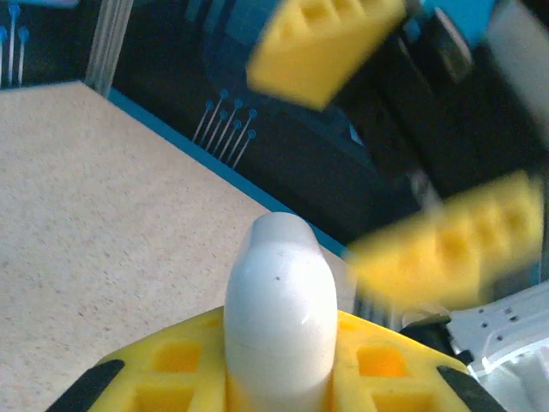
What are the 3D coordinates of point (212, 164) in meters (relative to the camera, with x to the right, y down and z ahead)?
(-0.136, -0.090, 0.734)

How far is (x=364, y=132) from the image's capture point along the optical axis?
0.574 ft

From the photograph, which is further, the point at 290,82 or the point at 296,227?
the point at 290,82

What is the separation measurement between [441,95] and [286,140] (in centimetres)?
55.8

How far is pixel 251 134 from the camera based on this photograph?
70.6 cm

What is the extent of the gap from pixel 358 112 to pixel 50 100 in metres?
0.632

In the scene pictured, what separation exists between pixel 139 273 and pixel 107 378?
0.402 m

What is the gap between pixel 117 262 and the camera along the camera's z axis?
423 millimetres

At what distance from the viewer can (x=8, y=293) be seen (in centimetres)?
33.3

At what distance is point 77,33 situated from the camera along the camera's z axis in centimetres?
64.0

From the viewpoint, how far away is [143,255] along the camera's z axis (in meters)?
0.451

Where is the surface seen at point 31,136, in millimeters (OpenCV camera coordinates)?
(-375, -107, 510)

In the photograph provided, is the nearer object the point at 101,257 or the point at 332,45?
the point at 332,45

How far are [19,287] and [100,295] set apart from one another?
7.8 centimetres

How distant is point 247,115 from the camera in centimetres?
69.2

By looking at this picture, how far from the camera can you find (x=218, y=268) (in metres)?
0.500

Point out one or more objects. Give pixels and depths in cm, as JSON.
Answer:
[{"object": "closed case", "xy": [278, 309], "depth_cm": 5.3}]
